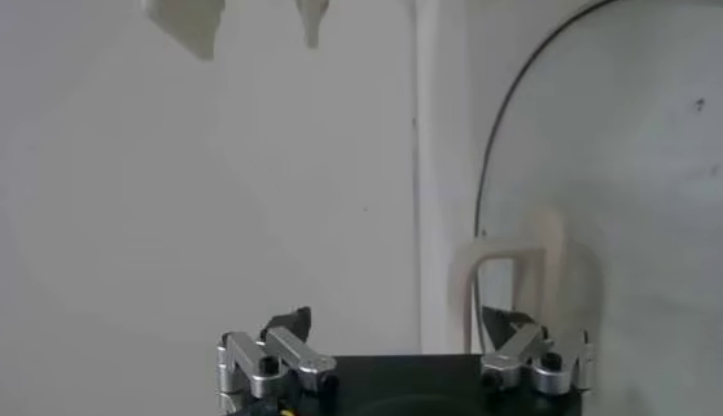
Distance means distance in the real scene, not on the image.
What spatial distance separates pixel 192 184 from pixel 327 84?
207mm

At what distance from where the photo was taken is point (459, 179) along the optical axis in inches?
15.14

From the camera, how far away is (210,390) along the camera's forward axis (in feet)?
1.893

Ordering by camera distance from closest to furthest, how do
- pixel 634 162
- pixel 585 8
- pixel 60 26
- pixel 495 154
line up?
pixel 634 162 < pixel 585 8 < pixel 495 154 < pixel 60 26

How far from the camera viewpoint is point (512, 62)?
269mm

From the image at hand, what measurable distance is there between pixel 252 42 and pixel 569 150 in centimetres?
41.7

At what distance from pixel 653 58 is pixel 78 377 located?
26.74 inches

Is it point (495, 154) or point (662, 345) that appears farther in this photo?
point (495, 154)

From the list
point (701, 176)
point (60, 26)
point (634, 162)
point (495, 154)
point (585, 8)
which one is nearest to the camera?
point (701, 176)

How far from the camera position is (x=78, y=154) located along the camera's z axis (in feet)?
1.674

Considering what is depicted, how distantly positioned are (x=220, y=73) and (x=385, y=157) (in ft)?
0.736

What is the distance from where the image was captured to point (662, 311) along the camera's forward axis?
157mm

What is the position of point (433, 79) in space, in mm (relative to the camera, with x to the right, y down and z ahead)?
(76, -135, 448)

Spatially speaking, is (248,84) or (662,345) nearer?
(662,345)

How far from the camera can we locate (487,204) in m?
0.318

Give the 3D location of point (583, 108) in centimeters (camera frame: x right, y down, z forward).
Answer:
(10.6, -4.7, 19.9)

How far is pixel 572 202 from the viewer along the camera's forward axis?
0.212 m

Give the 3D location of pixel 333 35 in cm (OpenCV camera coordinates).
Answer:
(-3.3, -21.0, 52.3)

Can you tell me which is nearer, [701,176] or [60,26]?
[701,176]

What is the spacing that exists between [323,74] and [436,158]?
18.2 cm

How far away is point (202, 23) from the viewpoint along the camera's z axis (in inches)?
9.10

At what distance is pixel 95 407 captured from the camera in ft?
1.847

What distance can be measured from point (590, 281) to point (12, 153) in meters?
0.604
